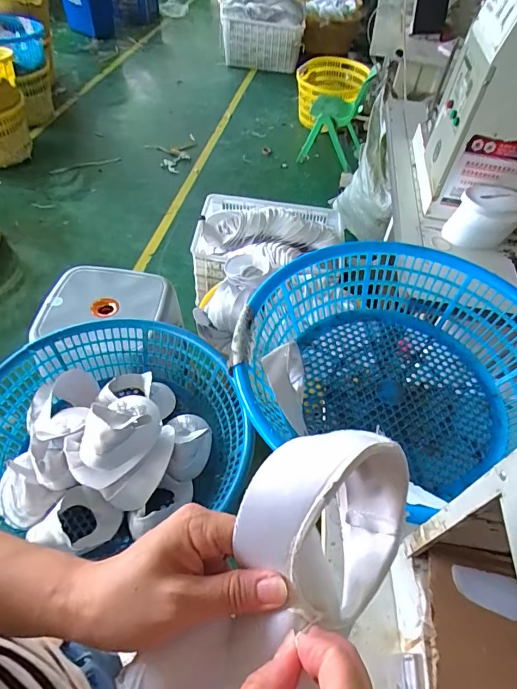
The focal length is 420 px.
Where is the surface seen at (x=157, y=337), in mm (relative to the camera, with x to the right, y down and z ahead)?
(-222, -15, 941)

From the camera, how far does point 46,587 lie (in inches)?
9.60

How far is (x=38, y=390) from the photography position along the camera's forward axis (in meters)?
0.879

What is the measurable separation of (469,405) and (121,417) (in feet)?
2.011

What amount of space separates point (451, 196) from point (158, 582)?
3.210ft

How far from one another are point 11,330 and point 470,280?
1617mm

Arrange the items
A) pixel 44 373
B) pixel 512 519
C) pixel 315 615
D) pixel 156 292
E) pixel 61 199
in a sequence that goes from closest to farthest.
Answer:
pixel 315 615, pixel 512 519, pixel 44 373, pixel 156 292, pixel 61 199

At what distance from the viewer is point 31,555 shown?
0.263 metres

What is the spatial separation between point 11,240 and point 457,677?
245.3 centimetres

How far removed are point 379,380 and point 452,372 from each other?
0.464 feet

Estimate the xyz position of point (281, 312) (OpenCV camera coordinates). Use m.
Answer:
(0.043, -0.057, 0.759)

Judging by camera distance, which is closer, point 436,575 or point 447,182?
point 436,575

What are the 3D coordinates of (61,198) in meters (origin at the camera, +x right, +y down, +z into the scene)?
(-1.034, -0.769, 2.272)

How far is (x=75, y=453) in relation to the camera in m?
0.720

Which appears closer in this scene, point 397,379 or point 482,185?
point 397,379

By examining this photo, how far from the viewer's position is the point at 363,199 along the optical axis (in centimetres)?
183.0

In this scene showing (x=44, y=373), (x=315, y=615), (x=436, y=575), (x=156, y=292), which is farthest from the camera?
(x=156, y=292)

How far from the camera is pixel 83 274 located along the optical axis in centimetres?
116.0

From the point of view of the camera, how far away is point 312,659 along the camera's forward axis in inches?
7.69

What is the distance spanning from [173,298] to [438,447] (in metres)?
0.774

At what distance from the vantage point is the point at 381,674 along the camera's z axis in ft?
1.642

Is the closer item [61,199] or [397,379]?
[397,379]

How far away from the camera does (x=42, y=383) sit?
89.8 centimetres
